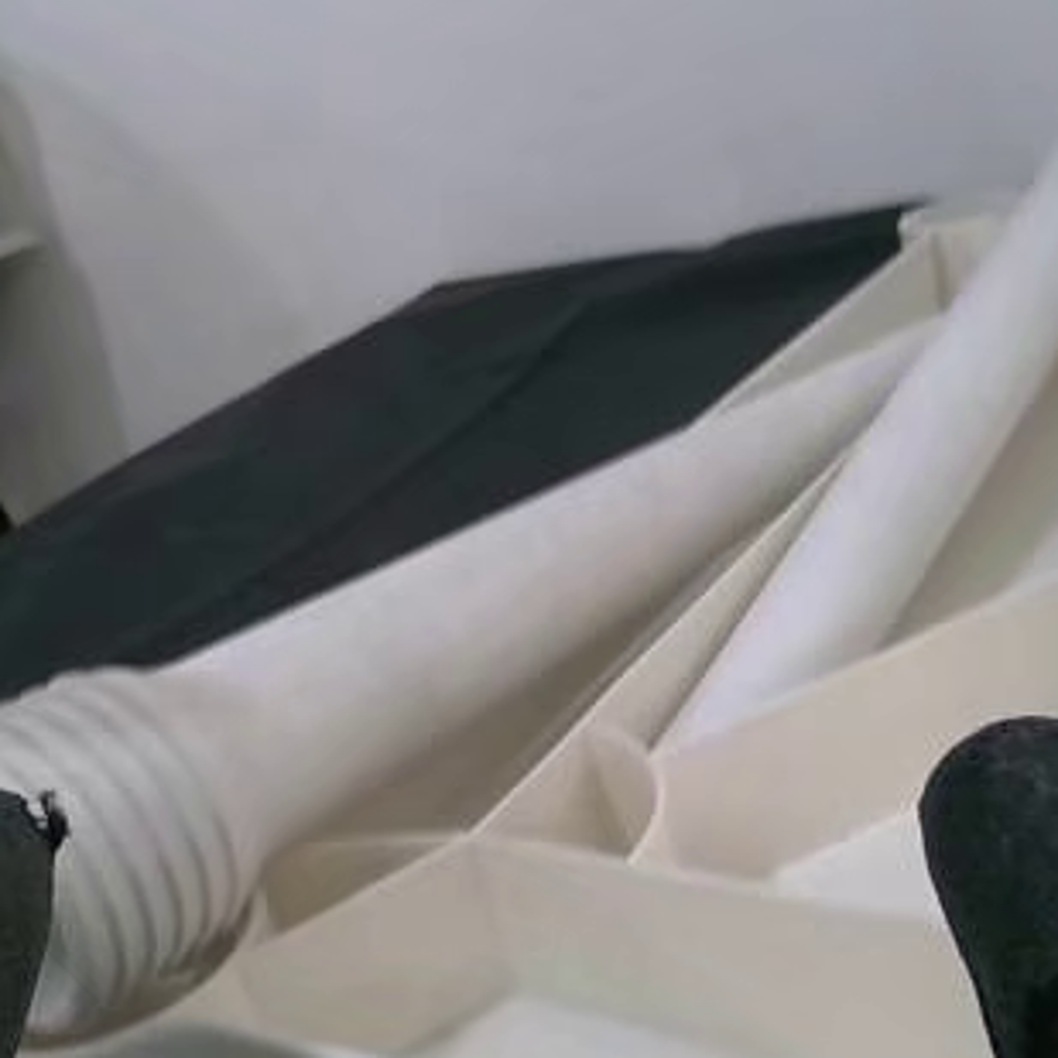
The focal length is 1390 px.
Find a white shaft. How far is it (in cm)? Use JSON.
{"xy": [837, 594], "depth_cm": 29.6}
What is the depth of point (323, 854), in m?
0.232
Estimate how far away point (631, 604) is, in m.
0.312
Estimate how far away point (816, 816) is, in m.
0.245
